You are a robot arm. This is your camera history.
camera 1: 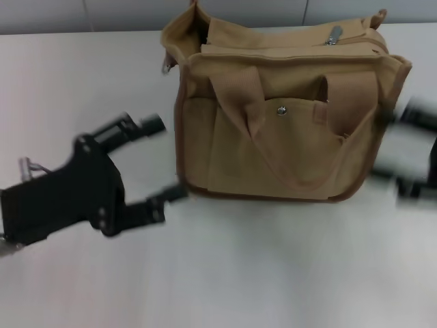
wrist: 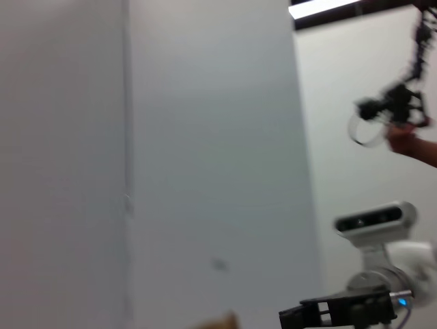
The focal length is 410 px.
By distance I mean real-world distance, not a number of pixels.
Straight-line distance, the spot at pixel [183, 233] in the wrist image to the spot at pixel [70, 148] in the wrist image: 0.295 m.
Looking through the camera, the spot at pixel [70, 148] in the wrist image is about 0.807 m away.
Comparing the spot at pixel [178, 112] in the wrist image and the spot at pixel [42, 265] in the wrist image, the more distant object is the spot at pixel [178, 112] in the wrist image.
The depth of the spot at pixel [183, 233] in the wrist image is 0.907 m.
